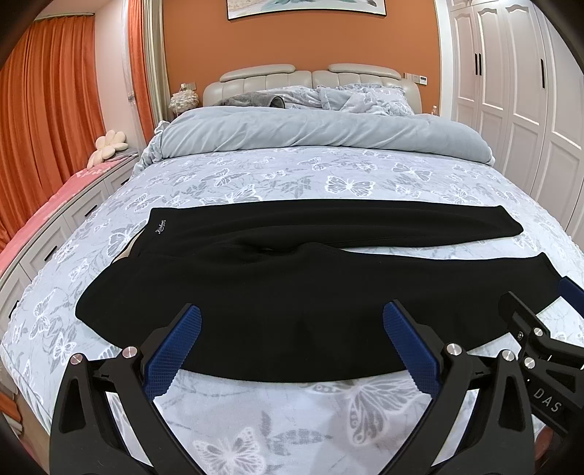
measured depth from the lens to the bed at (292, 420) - 163 millimeters.
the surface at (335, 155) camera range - 755 millimeters.
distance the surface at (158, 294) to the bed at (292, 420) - 237 millimeters.
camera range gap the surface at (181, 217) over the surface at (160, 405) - 287 millimeters.
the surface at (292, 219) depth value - 378 millimeters.
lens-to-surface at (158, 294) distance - 272 millimeters.
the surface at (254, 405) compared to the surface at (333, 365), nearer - The surface at (254, 405).
